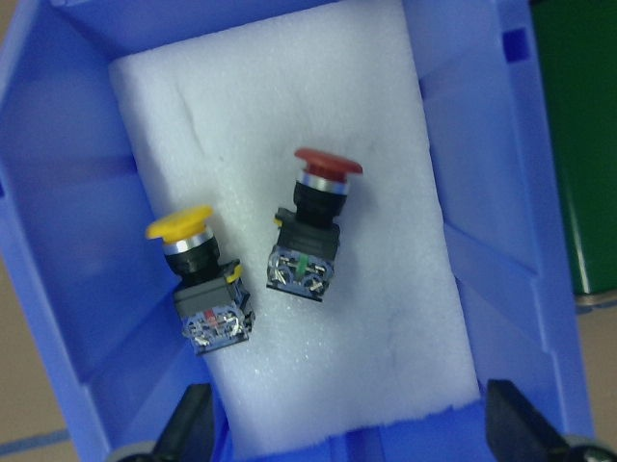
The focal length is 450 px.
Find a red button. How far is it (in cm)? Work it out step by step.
Location: (333, 167)
Endpoints: (324, 178), (331, 154)
Apparent size = √((331 − 324)² + (178 − 154)²) = 25 px
Actual size ≈ 1.3 cm
Depth = focal length × actual size ÷ apparent size = 450 × 1.3 ÷ 25 = 23.4 cm
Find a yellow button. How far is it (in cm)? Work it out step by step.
Location: (180, 225)
Endpoints: (147, 237), (210, 215)
Apparent size = √((210 − 147)² + (237 − 215)²) = 67 px
Actual size ≈ 3.5 cm
Depth = focal length × actual size ÷ apparent size = 450 × 3.5 ÷ 67 = 23.5 cm
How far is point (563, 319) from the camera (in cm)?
16.6
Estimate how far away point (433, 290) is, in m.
0.276
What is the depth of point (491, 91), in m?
0.166
